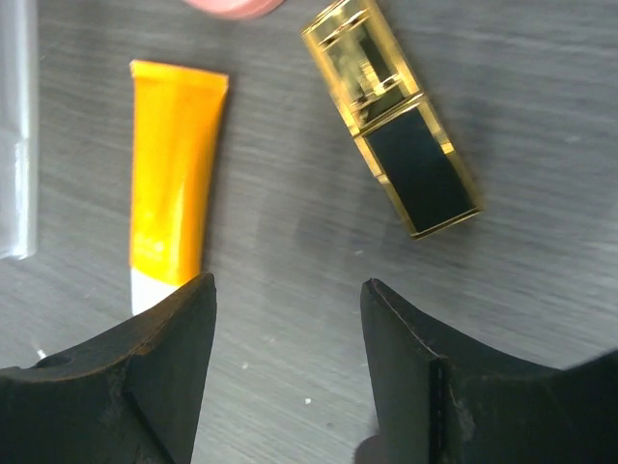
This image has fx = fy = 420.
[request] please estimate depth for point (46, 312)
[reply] Measured from the camera, point (46, 312) is 259 mm away.
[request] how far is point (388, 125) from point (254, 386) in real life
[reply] In the real scene, point (254, 386) and point (388, 125) are separated by 142 mm, point to point.
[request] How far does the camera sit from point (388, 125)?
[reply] Measured from the camera, point (388, 125) is 124 mm away.
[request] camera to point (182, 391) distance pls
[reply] Along the camera's viewing axis, point (182, 391) is 103 mm out.
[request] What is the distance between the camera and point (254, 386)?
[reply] Relative to the camera, point (254, 386) sits at a depth of 203 mm.
